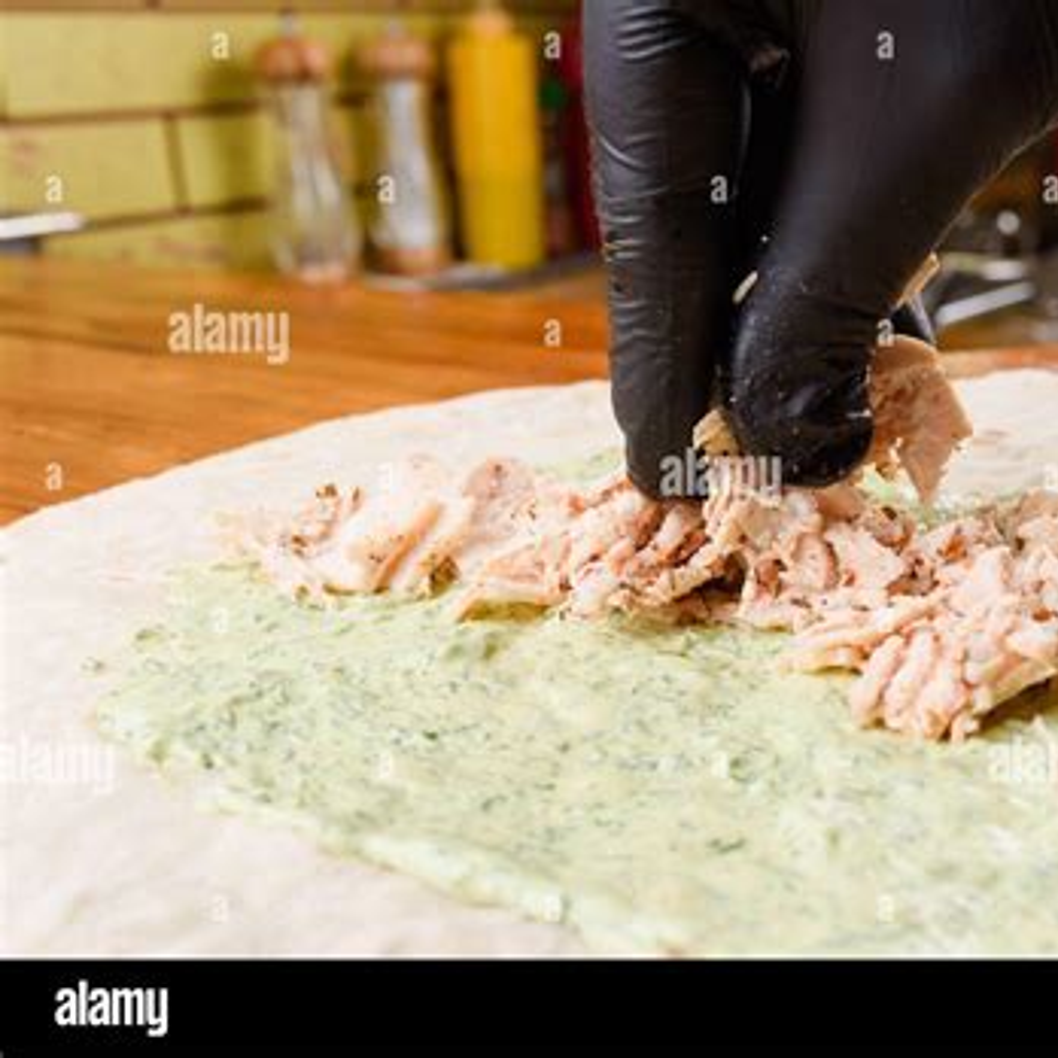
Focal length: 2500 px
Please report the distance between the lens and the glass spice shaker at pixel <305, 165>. 1893 mm
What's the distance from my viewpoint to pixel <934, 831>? 1036 mm
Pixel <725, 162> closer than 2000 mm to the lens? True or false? true
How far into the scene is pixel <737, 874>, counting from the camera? 1020 mm
